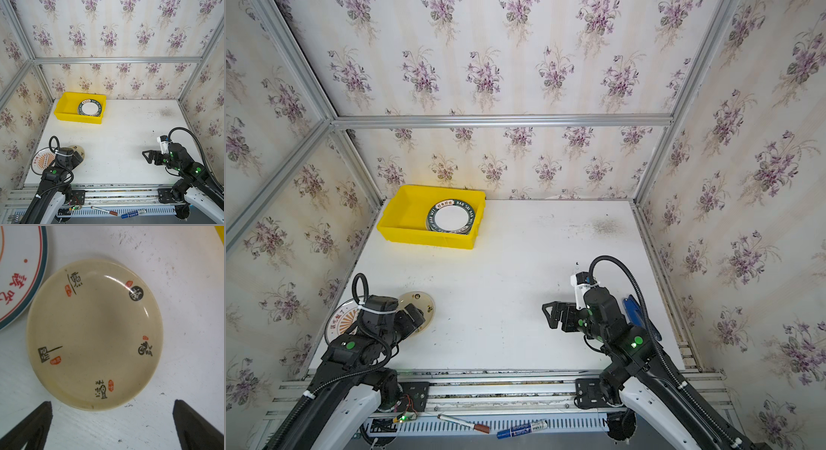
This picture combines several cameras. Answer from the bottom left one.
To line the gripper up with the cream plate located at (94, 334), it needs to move 2.0 centimetres left.
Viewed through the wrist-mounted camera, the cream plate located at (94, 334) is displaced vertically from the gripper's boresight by 2.4 centimetres up.
